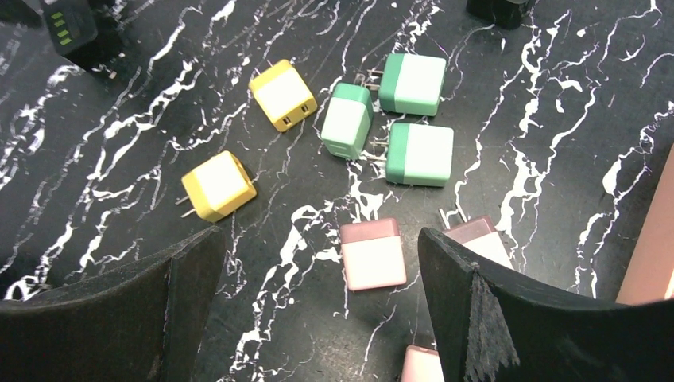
Tell me which of the spot at [519, 251] and the spot at [76, 299] is more distant from the lens.

The spot at [519, 251].

Tell me which of the spot at [555, 266] and the spot at [249, 259] is more distant from the lens.

The spot at [249, 259].

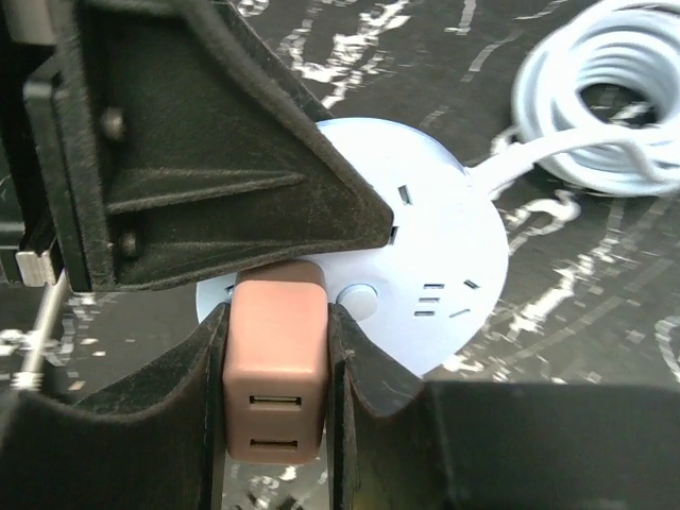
Tell me which of the spot at [378, 457] and the spot at [497, 272] is more distant from the lens.

The spot at [497, 272].

Tell me which of the spot at [74, 347] and the spot at [342, 355] is more distant from the lens.

The spot at [74, 347].

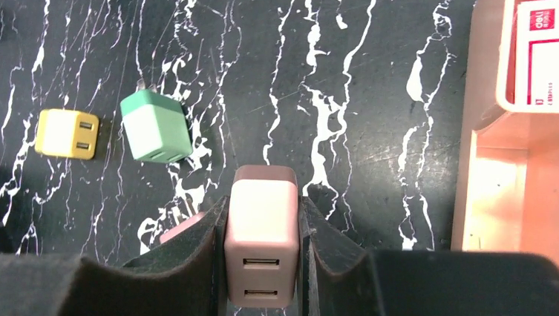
Tell me which of the spot at [184, 179] and the spot at [313, 94] is more distant from the lens.

The spot at [184, 179].

Tell me which of the spot at [90, 101] and the spot at [402, 200] is more distant from the lens.

The spot at [90, 101].

